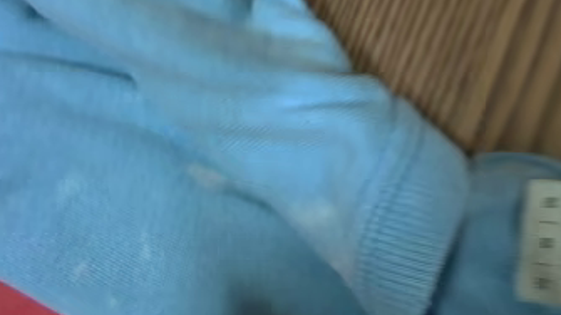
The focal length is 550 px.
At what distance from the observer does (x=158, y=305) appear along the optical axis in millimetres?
144

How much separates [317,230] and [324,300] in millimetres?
22

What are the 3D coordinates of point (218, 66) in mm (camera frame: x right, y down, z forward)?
(-14, -22, 134)

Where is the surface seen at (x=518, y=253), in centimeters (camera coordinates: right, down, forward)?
(5.1, 2.1, 11.1)

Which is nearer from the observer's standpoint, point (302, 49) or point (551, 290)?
point (551, 290)

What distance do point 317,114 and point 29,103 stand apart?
0.081 m

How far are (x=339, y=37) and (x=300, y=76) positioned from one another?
0.029m

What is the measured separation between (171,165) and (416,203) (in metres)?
0.067

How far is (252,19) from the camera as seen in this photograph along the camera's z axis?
14.2 cm

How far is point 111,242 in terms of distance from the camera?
149 millimetres

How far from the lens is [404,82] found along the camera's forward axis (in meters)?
0.148

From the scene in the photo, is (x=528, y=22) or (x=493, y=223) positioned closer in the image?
(x=493, y=223)

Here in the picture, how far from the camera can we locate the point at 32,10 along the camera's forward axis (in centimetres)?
16.1

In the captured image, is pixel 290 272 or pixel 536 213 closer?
pixel 536 213

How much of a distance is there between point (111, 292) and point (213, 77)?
61 mm

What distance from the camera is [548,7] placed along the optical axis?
140 mm

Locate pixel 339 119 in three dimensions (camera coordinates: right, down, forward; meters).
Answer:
(0.014, -0.009, 0.127)

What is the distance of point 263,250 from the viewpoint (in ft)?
0.473

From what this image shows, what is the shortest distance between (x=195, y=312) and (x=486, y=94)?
9.6 cm

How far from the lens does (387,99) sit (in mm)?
130

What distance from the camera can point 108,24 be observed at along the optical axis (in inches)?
5.35
